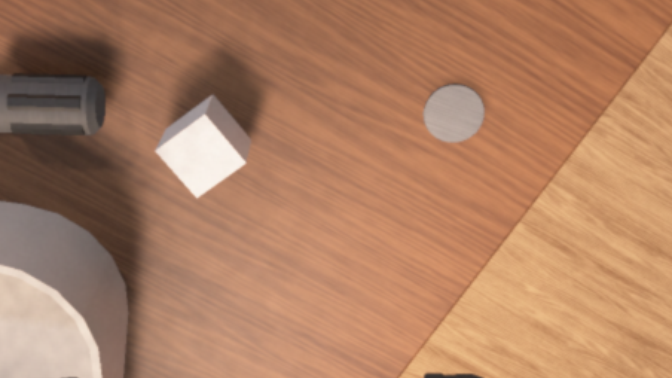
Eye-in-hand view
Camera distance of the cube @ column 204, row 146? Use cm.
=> It's 37 cm away.
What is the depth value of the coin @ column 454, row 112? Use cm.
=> Approximately 39 cm.
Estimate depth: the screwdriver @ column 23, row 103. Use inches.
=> Roughly 14 in.
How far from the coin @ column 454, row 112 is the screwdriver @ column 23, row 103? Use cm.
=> It comes to 17 cm.
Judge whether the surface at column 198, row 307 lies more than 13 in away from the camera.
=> yes
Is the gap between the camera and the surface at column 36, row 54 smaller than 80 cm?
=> yes
